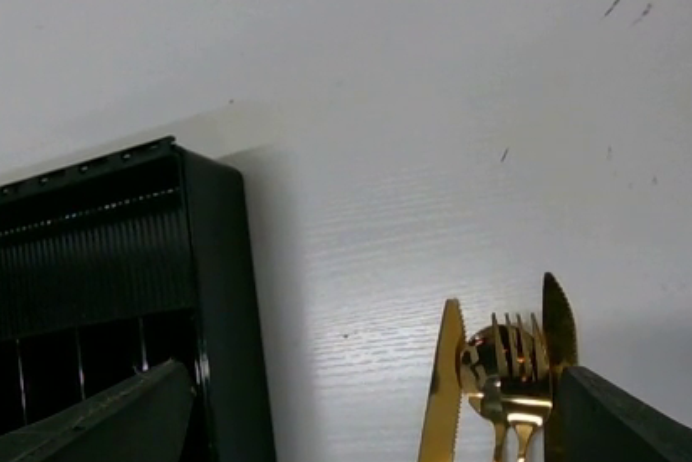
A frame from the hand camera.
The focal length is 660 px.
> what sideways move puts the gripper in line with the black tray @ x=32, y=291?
21.4 centimeters left
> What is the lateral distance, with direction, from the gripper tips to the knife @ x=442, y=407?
2.7 centimeters right
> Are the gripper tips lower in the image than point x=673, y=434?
no
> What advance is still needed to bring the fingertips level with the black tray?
17.2 centimeters
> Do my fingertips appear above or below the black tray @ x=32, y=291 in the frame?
below
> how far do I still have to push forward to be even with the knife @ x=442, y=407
7.9 centimeters
